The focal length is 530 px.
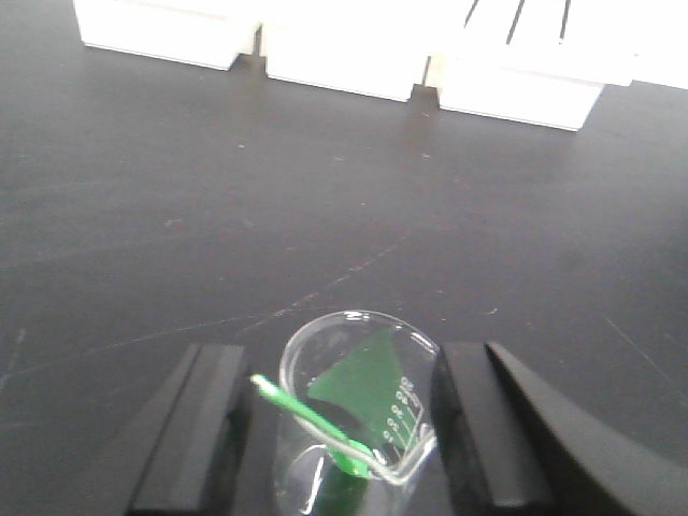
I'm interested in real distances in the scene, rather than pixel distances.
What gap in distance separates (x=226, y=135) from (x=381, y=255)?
0.16m

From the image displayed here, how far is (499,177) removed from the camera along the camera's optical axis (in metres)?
0.39

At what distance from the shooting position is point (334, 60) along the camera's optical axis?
1.509ft

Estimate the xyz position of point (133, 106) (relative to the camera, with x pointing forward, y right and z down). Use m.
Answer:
(0.392, -0.153, -0.097)

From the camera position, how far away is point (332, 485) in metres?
0.16

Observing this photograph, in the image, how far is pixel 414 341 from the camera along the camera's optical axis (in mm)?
161

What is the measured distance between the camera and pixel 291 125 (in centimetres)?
40.9

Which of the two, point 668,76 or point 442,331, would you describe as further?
point 668,76

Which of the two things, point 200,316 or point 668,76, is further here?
point 668,76

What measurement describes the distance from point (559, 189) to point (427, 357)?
27.4 cm

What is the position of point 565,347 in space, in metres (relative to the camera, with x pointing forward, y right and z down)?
(0.255, 0.106, 0.052)

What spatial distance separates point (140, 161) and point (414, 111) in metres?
0.24

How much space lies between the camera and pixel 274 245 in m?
0.28

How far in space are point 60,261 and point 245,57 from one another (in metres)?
0.32

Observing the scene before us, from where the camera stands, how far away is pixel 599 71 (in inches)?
17.12

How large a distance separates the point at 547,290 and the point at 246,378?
22.8 cm

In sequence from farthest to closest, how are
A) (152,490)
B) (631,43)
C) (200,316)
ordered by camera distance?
(631,43), (200,316), (152,490)

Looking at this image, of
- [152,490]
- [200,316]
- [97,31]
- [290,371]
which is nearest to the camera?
[152,490]

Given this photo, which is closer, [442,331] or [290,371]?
[290,371]

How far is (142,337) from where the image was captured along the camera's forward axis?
0.22m

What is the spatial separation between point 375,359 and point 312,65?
1.166 feet

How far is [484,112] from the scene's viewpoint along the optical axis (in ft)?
1.57

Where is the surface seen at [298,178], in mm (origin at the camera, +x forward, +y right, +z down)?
(346, -29, -40)
